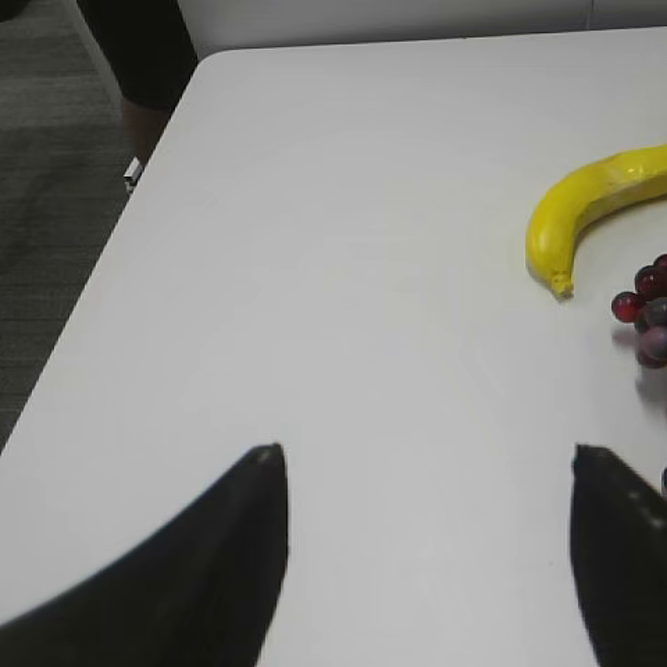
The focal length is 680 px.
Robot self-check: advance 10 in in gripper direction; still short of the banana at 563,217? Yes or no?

yes

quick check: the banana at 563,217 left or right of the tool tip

right

